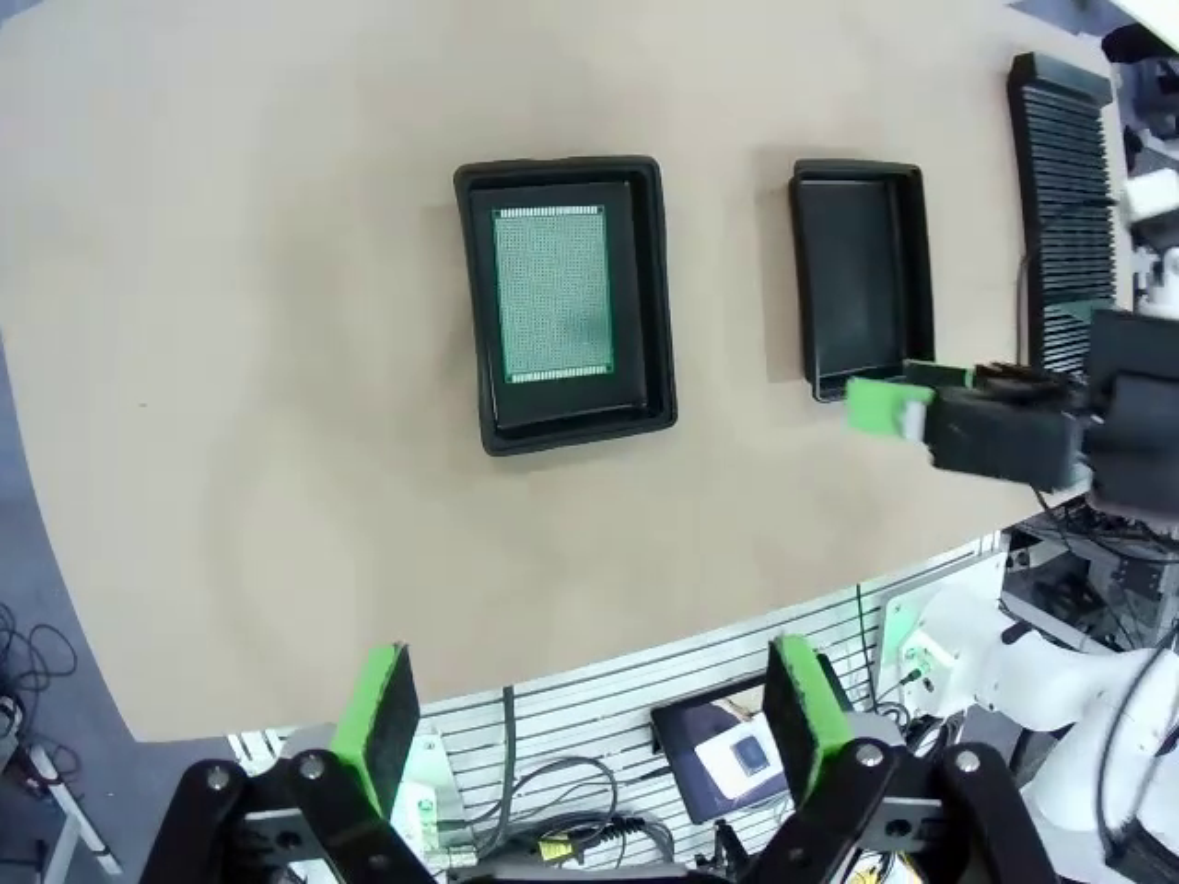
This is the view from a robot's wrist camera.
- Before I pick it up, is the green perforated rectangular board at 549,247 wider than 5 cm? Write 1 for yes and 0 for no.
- 1
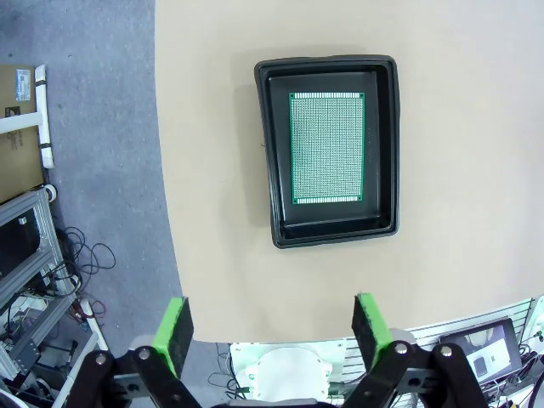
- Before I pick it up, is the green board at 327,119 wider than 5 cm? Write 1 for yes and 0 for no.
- 1
